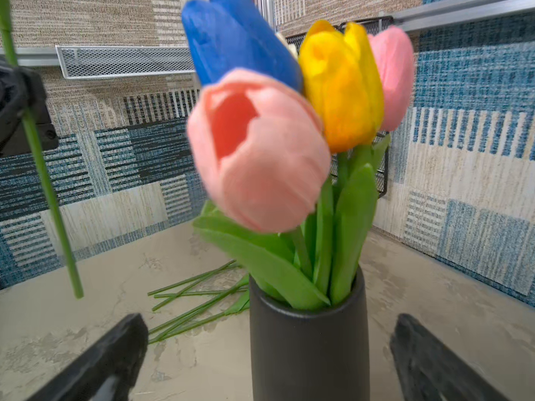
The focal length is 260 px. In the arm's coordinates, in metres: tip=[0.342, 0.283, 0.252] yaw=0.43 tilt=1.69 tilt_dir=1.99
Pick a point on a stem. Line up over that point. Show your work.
Stem: pixel (27, 119)
Going straight down, the gripper lands: below the image
Error right in the image ≈ -0.139 m
Error up in the image ≈ 0.088 m
Image right, in the arm's axes = (cos(yaw), sin(yaw)) = (cos(0.43), sin(0.43)) = (0.909, 0.417)
Image up, in the arm's axes = (-sin(yaw), cos(yaw)) = (-0.417, 0.909)
Move = error right × image right + error up × image up = -0.139 × (0.909, 0.417) + 0.088 × (-0.417, 0.909) = (-0.163, 0.022) m
Goal = tip + move = (0.342, 0.283) + (-0.163, 0.022) = (0.179, 0.305) m
Distance to move = √((-0.163)² + 0.022²) = 0.164 m
Already lined up (within 0.02 m)? 0.164 ≥ 0.02, so no
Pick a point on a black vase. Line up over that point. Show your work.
Black vase: pixel (309, 349)
Going straight down, the gripper lands: below the image
Error right in the image ≈ 0.019 m
Error up in the image ≈ 0.025 m
Image right, in the arm's axes = (cos(yaw), sin(yaw)) = (cos(0.43), sin(0.43)) = (0.909, 0.417)
Image up, in the arm's axes = (-sin(yaw), cos(yaw)) = (-0.417, 0.909)
Move = error right × image right + error up × image up = 0.019 × (0.909, 0.417) + 0.025 × (-0.417, 0.909) = (0.007, 0.031) m
Goal = tip + move = (0.342, 0.283) + (0.007, 0.031) = (0.349, 0.314) m
Distance to move = √(0.007² + 0.031²) = 0.032 m
Already lined up (within 0.02 m)? 0.032 ≥ 0.02, so no
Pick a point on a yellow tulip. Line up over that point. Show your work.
Yellow tulip: pixel (342, 84)
Going straight down, the gripper lands: below the image
Error right in the image ≈ 0.031 m
Error up in the image ≈ 0.020 m
Image right, in the arm's axes = (cos(yaw), sin(yaw)) = (cos(0.43), sin(0.43)) = (0.909, 0.417)
Image up, in the arm's axes = (-sin(yaw), cos(yaw)) = (-0.417, 0.909)
Move = error right × image right + error up × image up = 0.031 × (0.909, 0.417) + 0.020 × (-0.417, 0.909) = (0.020, 0.031) m
Goal = tip + move = (0.342, 0.283) + (0.020, 0.031) = (0.362, 0.314) m
Distance to move = √(0.020² + 0.031²) = 0.037 m
Already lined up (within 0.02 m)? 0.037 ≥ 0.02, so no
